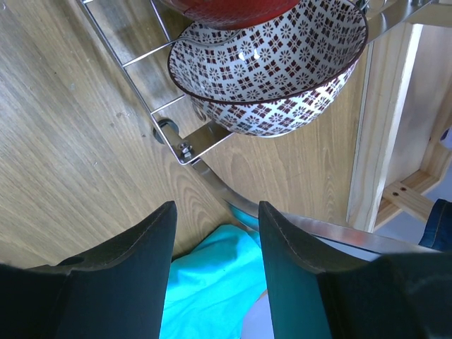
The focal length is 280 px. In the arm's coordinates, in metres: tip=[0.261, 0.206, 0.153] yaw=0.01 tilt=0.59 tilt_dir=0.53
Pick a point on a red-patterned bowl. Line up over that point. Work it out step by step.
Red-patterned bowl: at (220, 14)
Going straight down, the gripper lands at: (171, 154)
Gap right in the picture ~ 0.017 m
Gap up in the picture ~ 0.089 m
Picture right, in the arm's axes = (cos(yaw), sin(yaw)) = (cos(0.01), sin(0.01)) = (1.000, 0.010)
Picture up, in the arm's axes = (-sin(yaw), cos(yaw)) = (-0.010, 1.000)
Move = gap right * picture right + gap up * picture up = 0.017 * (1.000, 0.010) + 0.089 * (-0.010, 1.000) = (0.016, 0.089) m
New position = tip + move = (0.261, 0.206) + (0.016, 0.089) = (0.277, 0.295) m
Length of the move = sqrt(0.016**2 + 0.089**2) = 0.090 m
Already lined up (within 0.02 m)? 0.090 >= 0.02, so no
